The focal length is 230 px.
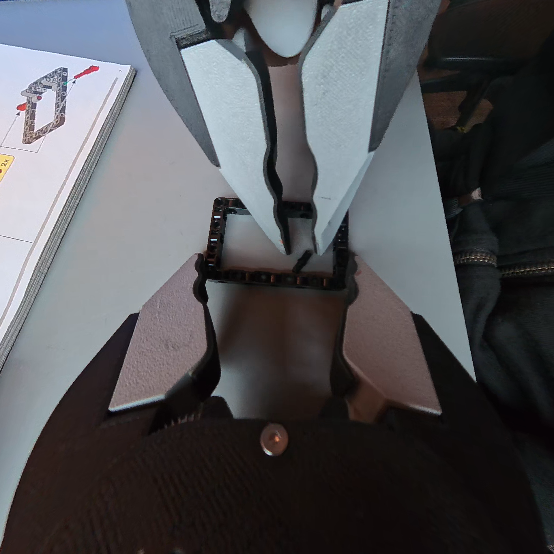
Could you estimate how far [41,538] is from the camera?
0.041 meters

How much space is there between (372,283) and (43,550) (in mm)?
113

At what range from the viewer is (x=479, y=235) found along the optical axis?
0.484 ft

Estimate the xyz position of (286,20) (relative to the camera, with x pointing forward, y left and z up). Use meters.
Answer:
(0.085, -0.003, 0.094)

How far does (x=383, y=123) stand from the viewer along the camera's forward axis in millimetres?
83

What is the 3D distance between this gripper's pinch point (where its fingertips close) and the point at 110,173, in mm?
134

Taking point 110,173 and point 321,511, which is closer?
point 321,511

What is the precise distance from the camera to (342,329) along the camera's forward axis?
82 millimetres

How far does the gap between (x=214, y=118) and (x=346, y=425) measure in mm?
111

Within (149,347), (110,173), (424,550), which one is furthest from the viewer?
(110,173)

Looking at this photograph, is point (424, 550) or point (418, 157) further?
point (418, 157)

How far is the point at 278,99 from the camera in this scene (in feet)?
0.590

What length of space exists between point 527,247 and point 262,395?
0.606 feet

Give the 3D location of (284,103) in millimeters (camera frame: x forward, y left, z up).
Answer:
(179, -6, 134)

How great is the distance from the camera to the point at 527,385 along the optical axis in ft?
0.440

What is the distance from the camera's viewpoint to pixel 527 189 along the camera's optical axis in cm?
14.5

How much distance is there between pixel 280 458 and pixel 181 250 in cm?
13.6

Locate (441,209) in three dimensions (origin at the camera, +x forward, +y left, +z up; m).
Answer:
(0.158, -0.112, 0.046)

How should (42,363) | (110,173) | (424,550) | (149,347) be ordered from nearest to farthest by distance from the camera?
(424,550) < (149,347) < (42,363) < (110,173)

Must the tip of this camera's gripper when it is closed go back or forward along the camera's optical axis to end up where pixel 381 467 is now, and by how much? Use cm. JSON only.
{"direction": "back", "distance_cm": 10.6}

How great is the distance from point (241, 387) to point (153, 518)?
0.097 meters

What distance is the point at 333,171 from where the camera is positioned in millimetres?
98

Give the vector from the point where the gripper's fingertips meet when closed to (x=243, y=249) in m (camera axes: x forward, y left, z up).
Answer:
(0.001, 0.022, 0.003)

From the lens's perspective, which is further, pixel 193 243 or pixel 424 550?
pixel 193 243

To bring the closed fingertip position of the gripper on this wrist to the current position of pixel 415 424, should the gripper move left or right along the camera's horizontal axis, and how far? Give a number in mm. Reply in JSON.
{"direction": "right", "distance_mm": 34}

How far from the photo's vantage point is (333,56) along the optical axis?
73 mm

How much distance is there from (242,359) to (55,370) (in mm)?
110
